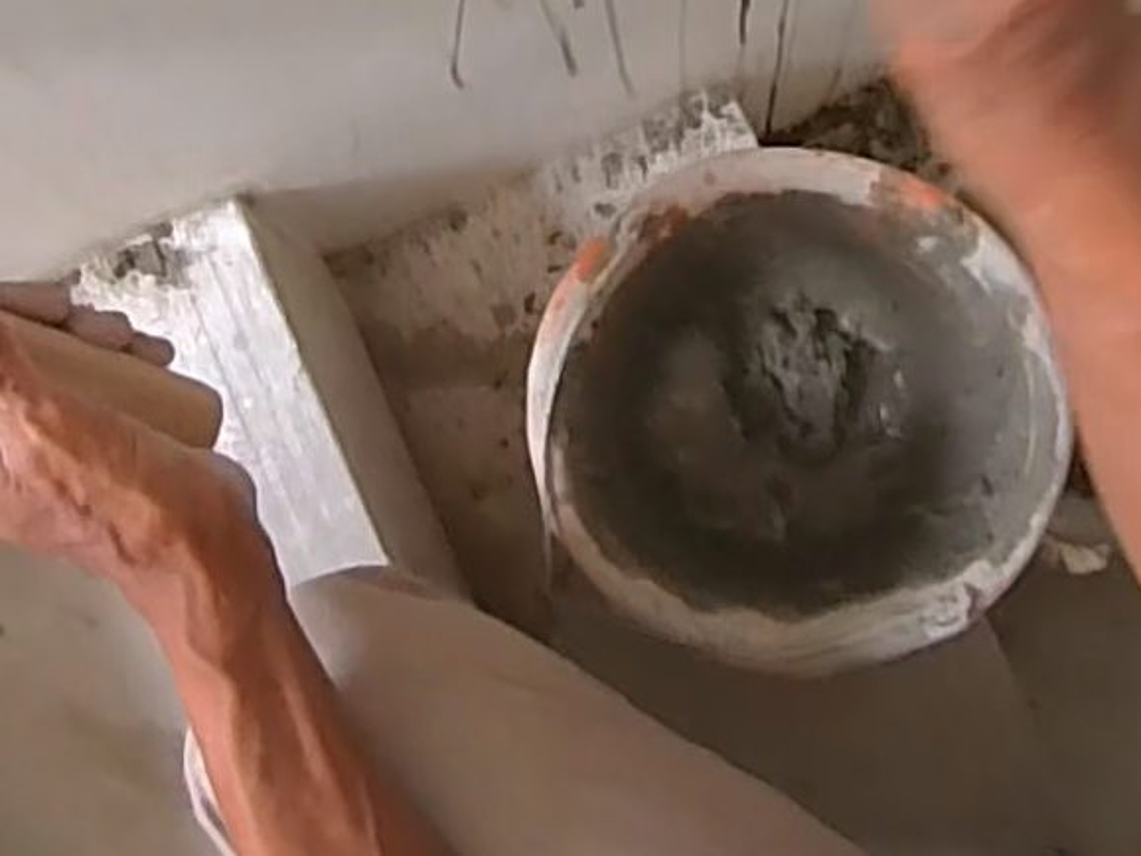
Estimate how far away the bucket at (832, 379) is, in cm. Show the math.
Opposite edges: (527, 415), (1070, 415)
Real size ≈ 29.4 cm
Size in the image = 1070 − 527 = 543 px
Focal length ≈ 1190 px
Distance from the camera = focal length × real size ÷ size in the image = 1190 × 29.4 ÷ 543 = 64.4 cm
